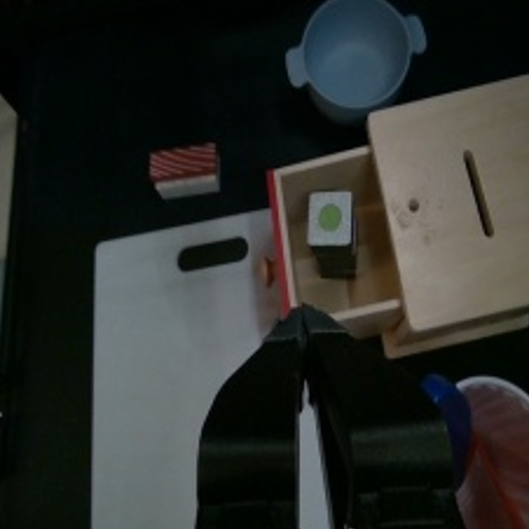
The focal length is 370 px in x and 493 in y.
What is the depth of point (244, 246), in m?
0.43
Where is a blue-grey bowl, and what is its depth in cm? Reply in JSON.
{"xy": [359, 47], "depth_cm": 48.2}
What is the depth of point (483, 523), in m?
0.28
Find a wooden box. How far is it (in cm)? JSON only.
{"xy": [464, 181], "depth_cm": 31.6}
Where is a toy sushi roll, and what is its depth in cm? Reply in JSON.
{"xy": [331, 223], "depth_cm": 32.8}
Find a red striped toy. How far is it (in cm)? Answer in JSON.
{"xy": [186, 162], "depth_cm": 43.6}
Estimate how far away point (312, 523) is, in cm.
35.6
